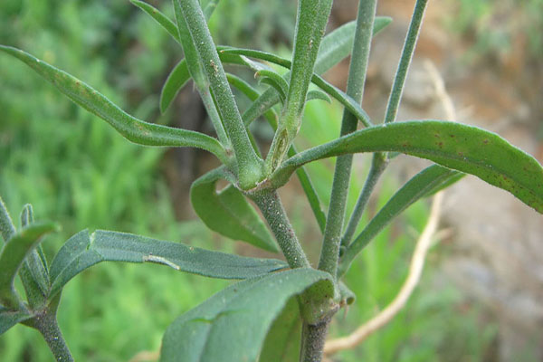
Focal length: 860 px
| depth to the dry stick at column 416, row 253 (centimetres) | 32 |
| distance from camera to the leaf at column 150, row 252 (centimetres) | 18 |
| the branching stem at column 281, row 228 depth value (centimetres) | 18 |
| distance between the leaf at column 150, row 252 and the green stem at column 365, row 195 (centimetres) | 5 |
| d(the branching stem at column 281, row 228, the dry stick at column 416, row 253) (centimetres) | 15 |
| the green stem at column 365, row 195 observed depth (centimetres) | 20 |
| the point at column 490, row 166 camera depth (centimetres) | 16 |
